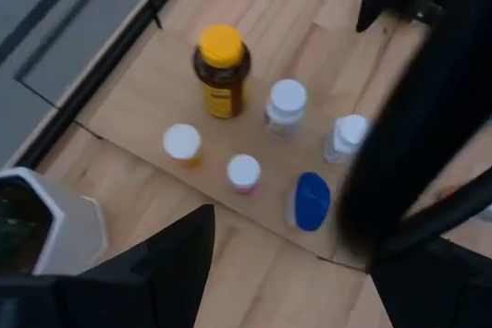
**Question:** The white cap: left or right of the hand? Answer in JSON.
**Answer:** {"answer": "left"}

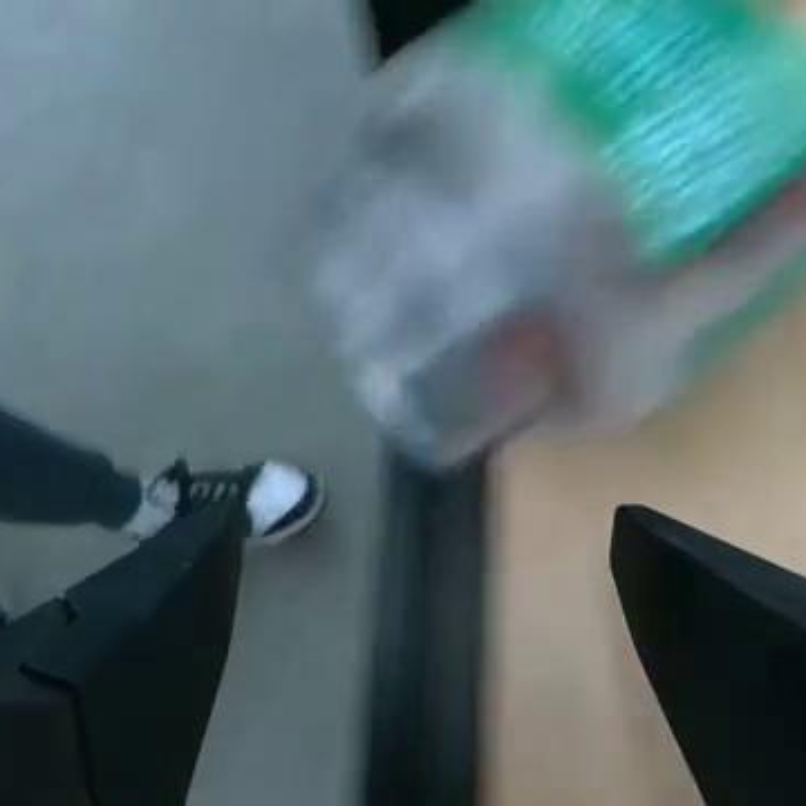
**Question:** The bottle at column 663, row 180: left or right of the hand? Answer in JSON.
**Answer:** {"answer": "right"}

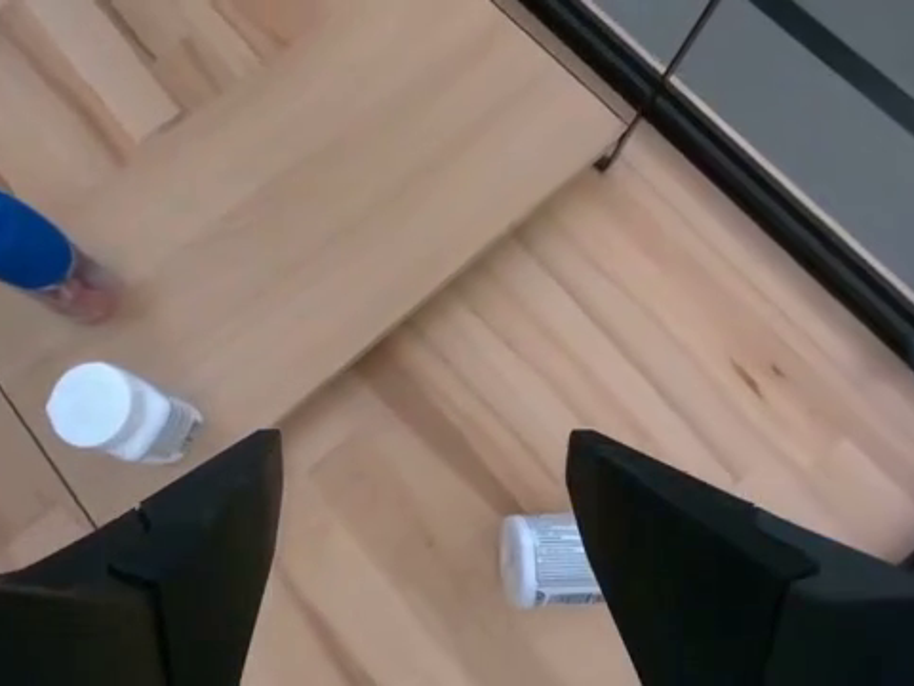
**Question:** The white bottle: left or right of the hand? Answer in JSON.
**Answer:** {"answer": "right"}

